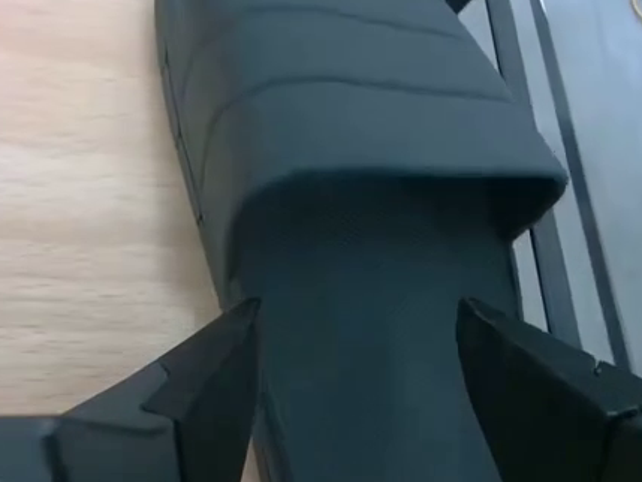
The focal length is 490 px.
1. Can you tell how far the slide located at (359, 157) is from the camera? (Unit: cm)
About 10.3 centimetres
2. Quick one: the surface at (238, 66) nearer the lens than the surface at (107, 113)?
Yes
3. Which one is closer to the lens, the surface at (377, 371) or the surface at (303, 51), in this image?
The surface at (303, 51)
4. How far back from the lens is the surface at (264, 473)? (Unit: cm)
About 13.1 centimetres
